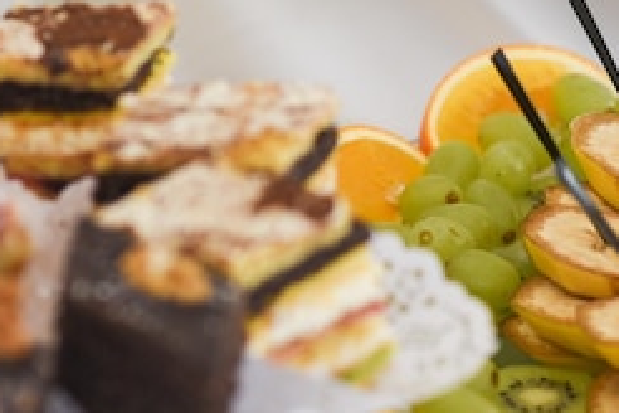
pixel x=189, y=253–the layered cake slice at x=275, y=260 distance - 2.2 cm
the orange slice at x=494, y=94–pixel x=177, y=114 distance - 25.9 cm
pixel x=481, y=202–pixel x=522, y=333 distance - 6.5 cm
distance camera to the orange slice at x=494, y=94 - 102.7 cm
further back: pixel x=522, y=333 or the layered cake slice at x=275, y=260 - pixel x=522, y=333
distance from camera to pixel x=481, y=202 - 95.0 cm
